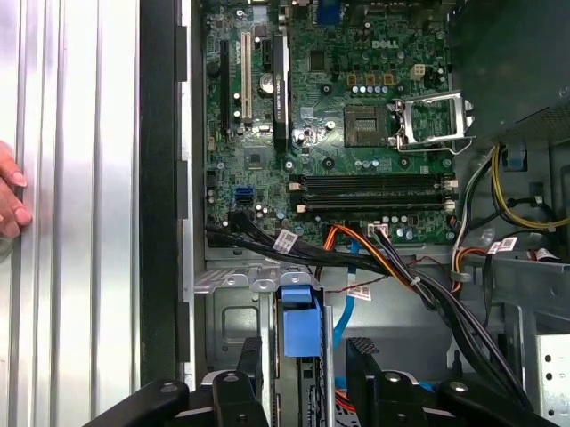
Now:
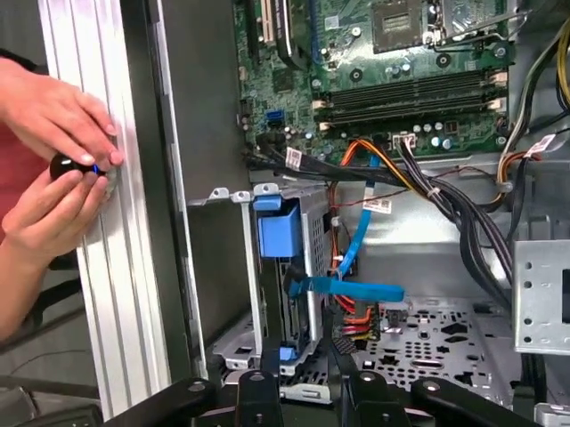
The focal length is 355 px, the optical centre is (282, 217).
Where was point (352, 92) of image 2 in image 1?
[326, 178]
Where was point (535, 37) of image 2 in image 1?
[467, 155]
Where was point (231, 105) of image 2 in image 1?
[200, 176]
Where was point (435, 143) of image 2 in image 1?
[400, 234]
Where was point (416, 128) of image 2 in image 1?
[385, 219]
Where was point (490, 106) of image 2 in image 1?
[446, 206]
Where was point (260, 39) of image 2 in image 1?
[236, 114]
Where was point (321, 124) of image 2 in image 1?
[299, 207]
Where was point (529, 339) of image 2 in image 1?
out of view
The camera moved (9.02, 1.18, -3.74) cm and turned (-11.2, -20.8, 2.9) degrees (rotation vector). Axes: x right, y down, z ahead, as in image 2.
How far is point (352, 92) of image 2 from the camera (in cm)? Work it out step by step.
Match in image 1: (326, 178)
Lens distortion: small
With the camera's turn undone = (326, 178) rotated by (11.2, 20.8, -2.9) degrees = (471, 89)
Disparity in x = 471 - 352 = 119 px
Pixels from centre = 471 - 282 = 189 px
Depth = (focal length * move right - pixels from centre * move ahead) / disparity = (355 * 9.02 - 189 * (-3.74)) / 119 = (3202.1 - (-706.86)) / 119 = 3908.96 / 119 = 32.8 cm
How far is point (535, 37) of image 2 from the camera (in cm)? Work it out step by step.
Match in image 1: (467, 155)
Lens distortion: small
With the camera's turn undone = (467, 155) rotated by (11.2, 20.8, -2.9) degrees = (699, 25)
Disparity in x = 699 - 535 = 164 px
Pixels from centre = 699 - 282 = 417 px
Depth = (focal length * move right - pixels from centre * move ahead) / disparity = (355 * 9.02 - 417 * (-3.74)) / 164 = (3202.1 - (-1559.58)) / 164 = 4761.68 / 164 = 29.0 cm
